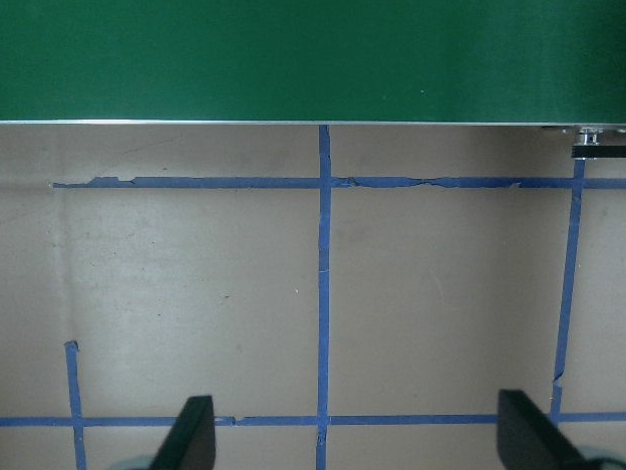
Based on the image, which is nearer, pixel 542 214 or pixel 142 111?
pixel 142 111

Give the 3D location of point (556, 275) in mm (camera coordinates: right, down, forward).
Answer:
(239, 40, 452)

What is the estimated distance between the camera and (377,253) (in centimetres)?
44.6

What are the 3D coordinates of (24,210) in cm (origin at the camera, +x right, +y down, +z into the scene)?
(-27.0, -2.3, 43.7)

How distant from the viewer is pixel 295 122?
13.86 inches

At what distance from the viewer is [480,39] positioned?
345 millimetres

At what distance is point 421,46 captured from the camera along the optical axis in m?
0.34

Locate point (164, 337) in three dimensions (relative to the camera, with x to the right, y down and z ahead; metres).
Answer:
(-0.146, 0.101, 0.459)

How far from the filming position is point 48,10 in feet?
1.11

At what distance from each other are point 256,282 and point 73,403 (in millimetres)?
224

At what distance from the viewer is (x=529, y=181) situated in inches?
17.17

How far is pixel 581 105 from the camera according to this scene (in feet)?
1.16

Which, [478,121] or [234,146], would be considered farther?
[234,146]

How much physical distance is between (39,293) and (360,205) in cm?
32.0

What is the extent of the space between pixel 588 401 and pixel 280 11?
1.559ft

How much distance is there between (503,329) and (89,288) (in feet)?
1.33

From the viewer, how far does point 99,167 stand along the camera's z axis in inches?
16.95

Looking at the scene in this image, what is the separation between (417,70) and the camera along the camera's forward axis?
0.35m

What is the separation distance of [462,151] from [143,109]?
27.9 centimetres

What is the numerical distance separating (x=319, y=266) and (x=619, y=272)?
0.30m

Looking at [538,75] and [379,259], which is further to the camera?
[379,259]
